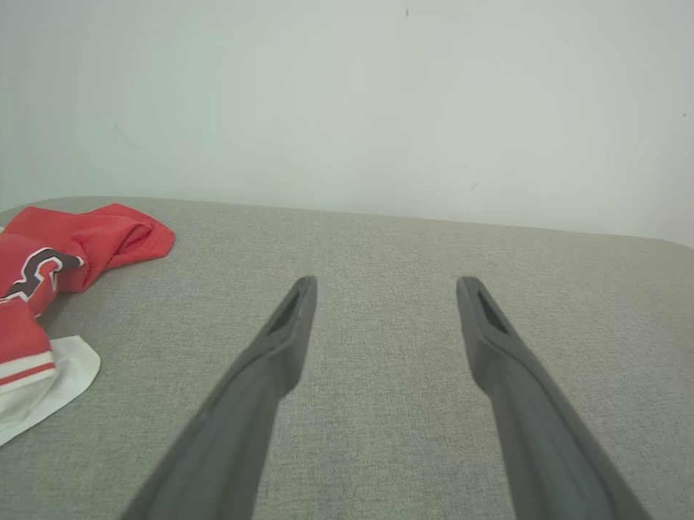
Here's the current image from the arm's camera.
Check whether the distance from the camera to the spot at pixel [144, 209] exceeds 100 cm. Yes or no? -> No
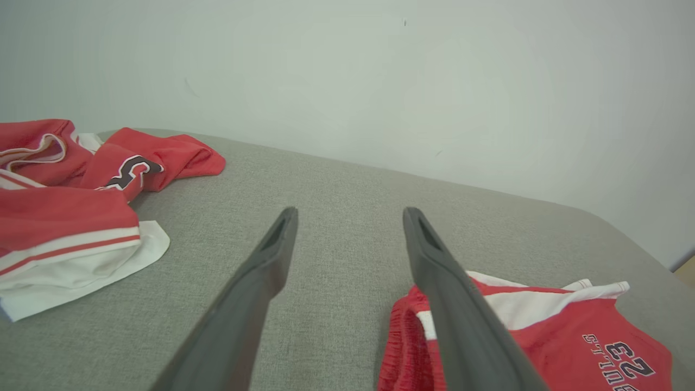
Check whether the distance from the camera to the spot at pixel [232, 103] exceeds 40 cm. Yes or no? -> Yes
